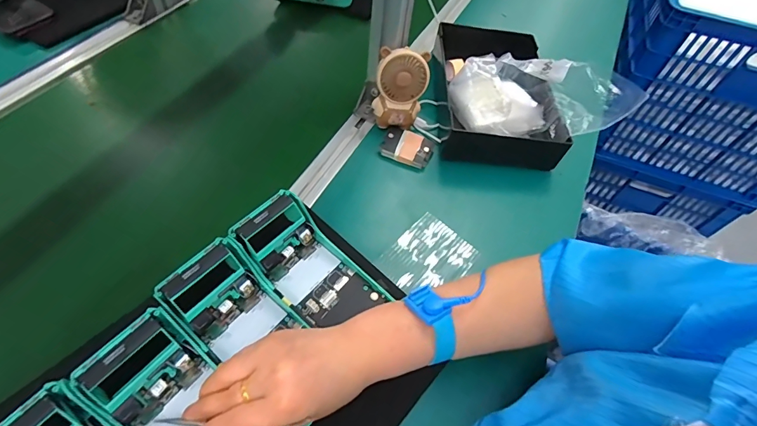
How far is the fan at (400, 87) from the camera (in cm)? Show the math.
Opposite edges: (407, 47), (395, 126)
Actual size ~ 10.9 cm
Apparent size = sqrt((407 - 395)**2 + (126 - 47)**2) = 80 px
Focal length ~ 400 px
Depth = focal length * actual size / apparent size = 400 * 10.9 / 80 = 54.5 cm
